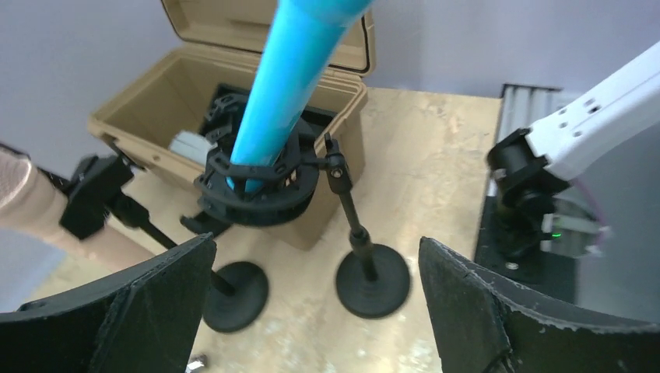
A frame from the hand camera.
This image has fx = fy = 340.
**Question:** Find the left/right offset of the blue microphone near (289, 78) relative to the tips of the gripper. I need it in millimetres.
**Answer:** left by 16 mm

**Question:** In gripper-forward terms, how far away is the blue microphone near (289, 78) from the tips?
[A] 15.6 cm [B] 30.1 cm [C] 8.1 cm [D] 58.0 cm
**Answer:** [C] 8.1 cm

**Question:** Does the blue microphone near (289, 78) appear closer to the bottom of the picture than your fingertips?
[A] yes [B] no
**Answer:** [B] no

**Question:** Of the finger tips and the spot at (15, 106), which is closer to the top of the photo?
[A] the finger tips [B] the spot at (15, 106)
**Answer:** [B] the spot at (15, 106)

